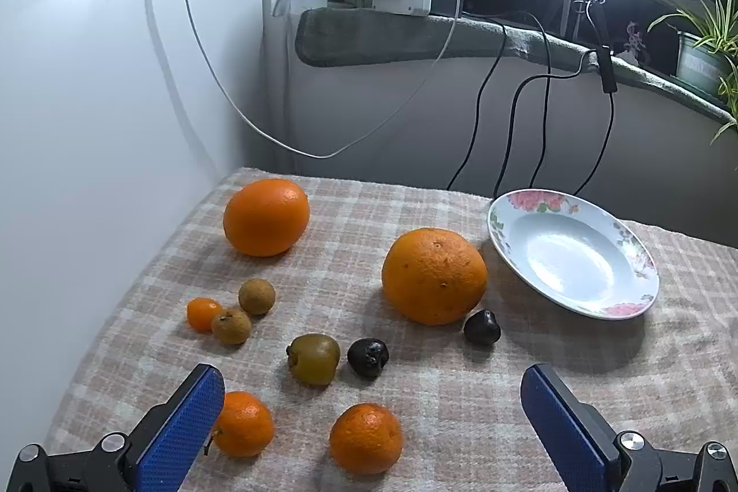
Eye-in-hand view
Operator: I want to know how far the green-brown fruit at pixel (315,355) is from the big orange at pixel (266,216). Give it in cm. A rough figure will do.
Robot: 13cm
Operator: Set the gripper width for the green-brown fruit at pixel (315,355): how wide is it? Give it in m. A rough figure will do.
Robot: 0.03m
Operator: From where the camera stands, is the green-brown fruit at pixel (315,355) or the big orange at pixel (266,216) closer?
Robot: the green-brown fruit
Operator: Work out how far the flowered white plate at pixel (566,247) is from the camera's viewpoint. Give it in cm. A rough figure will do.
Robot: 32cm
